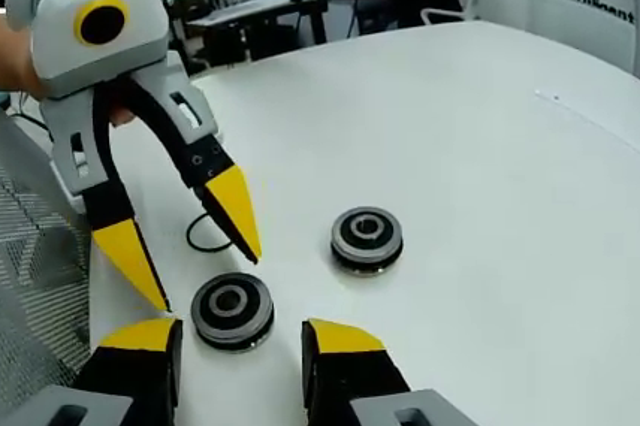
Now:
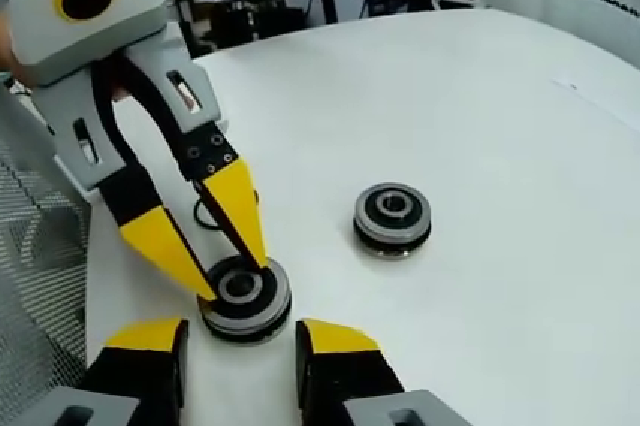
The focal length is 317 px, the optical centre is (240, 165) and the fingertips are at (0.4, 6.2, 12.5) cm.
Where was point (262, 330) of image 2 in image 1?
[248, 339]
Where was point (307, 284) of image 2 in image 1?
[288, 299]
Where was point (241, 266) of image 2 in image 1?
[230, 283]
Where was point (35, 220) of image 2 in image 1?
[33, 240]
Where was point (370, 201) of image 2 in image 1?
[345, 224]
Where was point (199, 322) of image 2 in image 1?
[192, 331]
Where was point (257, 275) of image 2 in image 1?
[243, 291]
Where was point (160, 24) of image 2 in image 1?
[162, 53]
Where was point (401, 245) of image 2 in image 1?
[375, 264]
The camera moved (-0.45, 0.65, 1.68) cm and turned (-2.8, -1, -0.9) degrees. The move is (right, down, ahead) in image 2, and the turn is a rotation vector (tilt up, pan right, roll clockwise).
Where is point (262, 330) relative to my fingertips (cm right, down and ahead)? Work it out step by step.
Match in image 1: (248, 339)
Lens distortion: too large to triangulate
Depth ≈ 11.7 cm
Right of the camera ≈ 0.9 cm
Down from the camera ≈ 6.8 cm
Offset = (right, down, depth) - fingertips = (0.9, 6.8, 11.7) - (0.4, 6.2, 12.5) = (0.5, 0.6, -0.8) cm
Would closing now pinch that exact spot? yes
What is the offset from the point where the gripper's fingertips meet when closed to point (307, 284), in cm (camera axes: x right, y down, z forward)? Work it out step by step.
Match in image 1: (288, 299)
Lens distortion: small
With the camera's turn undone = (288, 299) rotated by (2.8, 1, 0.9) degrees = (291, 282)
Shift in x = 291 - 307 = -16 px
Pixels from centre = 291 - 240 = 51 px
Depth = (focal length * move right - pixels from centre * move ahead) / shift = (317 * (-0.45) - 51 * 1.68) / (-16) = (-142.65 - 85.68) / (-16) = -228.33 / (-16) = 14.3 cm
Right of the camera ≈ 3.2 cm
Down from the camera ≈ 5.7 cm
Offset = (right, down, depth) - fingertips = (3.2, 5.7, 14.3) - (0.4, 6.2, 12.5) = (2.8, -0.5, 1.8) cm
Would closing now pinch that exact spot? no
